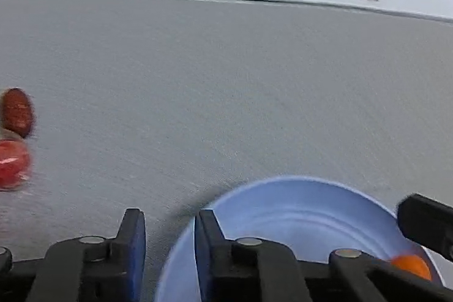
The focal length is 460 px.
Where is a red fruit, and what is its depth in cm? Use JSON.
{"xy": [3, 163], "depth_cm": 23.7}
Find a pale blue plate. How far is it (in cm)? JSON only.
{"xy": [316, 215], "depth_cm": 28.3}
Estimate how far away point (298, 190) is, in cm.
27.9
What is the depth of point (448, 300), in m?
0.07
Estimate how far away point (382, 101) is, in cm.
38.4
